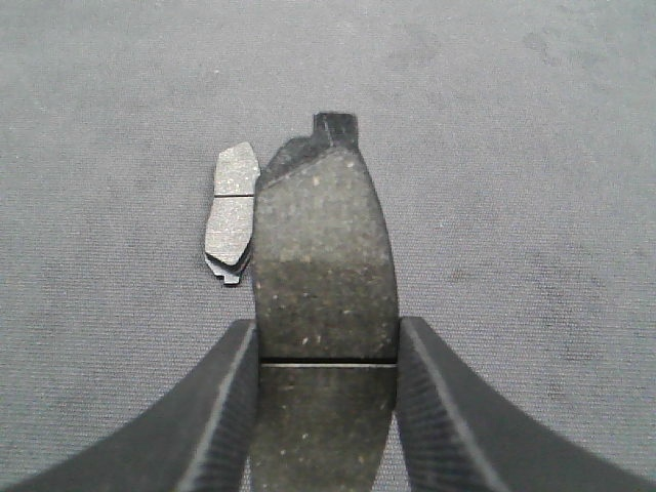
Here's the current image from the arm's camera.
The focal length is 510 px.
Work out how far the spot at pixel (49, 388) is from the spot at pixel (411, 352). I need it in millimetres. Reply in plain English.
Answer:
The 3D distance between the spot at pixel (49, 388) and the spot at pixel (411, 352) comes to 261 mm.
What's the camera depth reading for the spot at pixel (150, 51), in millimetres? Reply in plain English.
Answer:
The distance between the lens and the spot at pixel (150, 51) is 443 mm.
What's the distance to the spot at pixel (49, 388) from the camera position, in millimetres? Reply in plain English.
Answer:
The distance between the lens and the spot at pixel (49, 388) is 289 mm.
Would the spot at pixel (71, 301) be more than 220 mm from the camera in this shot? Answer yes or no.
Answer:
yes
